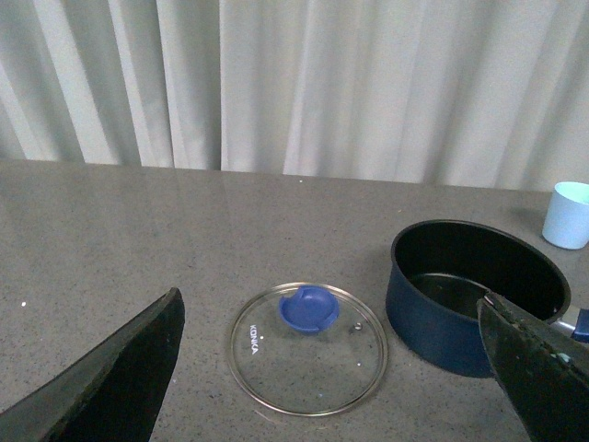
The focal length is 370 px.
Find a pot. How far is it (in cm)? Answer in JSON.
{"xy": [448, 262], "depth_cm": 47.0}
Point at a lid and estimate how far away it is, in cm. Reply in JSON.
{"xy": [307, 349], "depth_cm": 38.1}
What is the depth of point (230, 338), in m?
0.389
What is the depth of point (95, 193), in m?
0.676
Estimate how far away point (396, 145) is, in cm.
69.3
